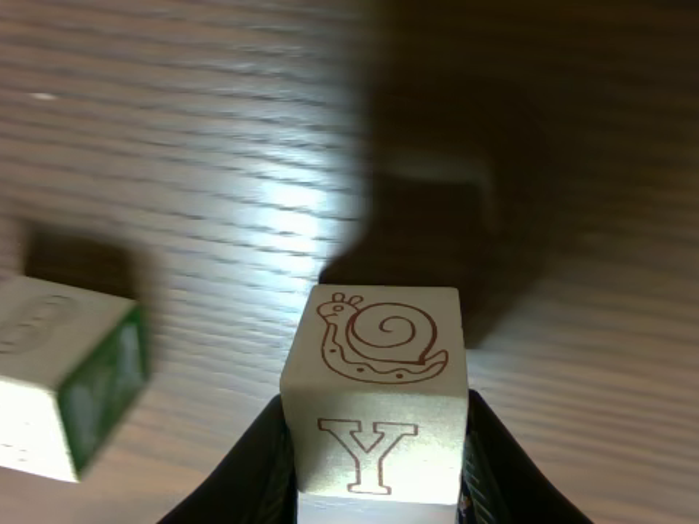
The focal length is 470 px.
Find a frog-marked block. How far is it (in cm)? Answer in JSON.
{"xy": [28, 371], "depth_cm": 8.9}
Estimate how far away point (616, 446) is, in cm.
11.3
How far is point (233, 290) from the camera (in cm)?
10.4
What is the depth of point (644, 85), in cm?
7.3
